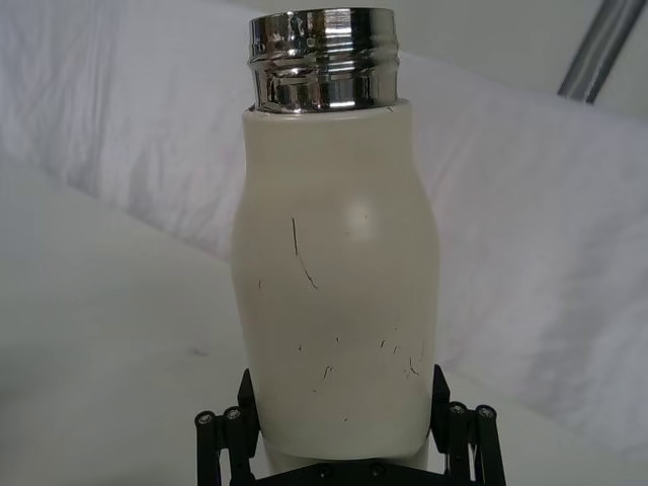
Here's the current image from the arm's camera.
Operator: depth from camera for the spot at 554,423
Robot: 42 centimeters
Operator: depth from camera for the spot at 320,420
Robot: 13 centimeters
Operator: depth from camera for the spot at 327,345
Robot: 12 centimeters
